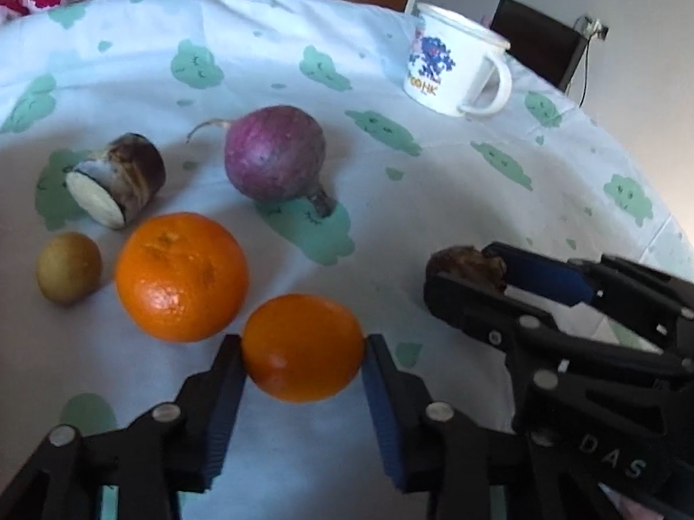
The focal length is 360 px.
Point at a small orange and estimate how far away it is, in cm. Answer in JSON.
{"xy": [303, 347], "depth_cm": 10.1}
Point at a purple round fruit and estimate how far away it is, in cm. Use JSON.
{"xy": [275, 161], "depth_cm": 15.3}
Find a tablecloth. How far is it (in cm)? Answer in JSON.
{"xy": [208, 29], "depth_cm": 27.6}
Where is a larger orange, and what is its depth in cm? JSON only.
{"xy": [181, 277], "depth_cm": 10.6}
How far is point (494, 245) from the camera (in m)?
0.153
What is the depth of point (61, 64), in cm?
22.2
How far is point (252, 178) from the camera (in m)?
0.157
